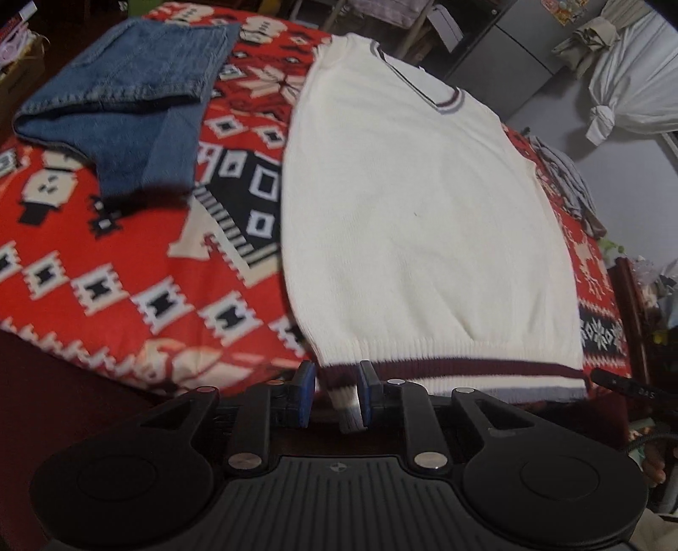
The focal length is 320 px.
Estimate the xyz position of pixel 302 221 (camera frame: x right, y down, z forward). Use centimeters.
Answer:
(-2.6, -5.2, 21.8)

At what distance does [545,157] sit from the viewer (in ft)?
1.771

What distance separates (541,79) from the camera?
1203mm

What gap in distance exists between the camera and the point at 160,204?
185mm

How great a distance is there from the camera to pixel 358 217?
240 millimetres

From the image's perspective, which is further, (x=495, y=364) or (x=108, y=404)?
(x=495, y=364)

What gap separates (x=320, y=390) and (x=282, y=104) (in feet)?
0.883

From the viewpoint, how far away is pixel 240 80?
0.875 ft

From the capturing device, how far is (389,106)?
1.101ft

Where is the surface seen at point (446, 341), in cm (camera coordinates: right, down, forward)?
(8.2, 3.5, 22.9)

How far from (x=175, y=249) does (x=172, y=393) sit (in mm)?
89

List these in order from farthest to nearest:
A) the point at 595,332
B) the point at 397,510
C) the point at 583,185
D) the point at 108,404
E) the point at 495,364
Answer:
1. the point at 583,185
2. the point at 595,332
3. the point at 495,364
4. the point at 108,404
5. the point at 397,510

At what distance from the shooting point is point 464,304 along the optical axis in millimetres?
253

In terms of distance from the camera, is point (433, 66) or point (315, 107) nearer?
point (315, 107)

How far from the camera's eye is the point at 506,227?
1.072 feet

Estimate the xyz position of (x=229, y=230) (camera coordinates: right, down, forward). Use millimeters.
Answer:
(-73, -43, 198)

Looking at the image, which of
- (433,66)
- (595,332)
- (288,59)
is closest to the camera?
(288,59)

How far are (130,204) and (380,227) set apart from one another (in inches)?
7.48

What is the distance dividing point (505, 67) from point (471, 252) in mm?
1700

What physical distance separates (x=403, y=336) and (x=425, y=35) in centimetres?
175.6

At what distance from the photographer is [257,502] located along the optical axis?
0.048 metres

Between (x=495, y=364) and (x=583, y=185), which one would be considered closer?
(x=495, y=364)
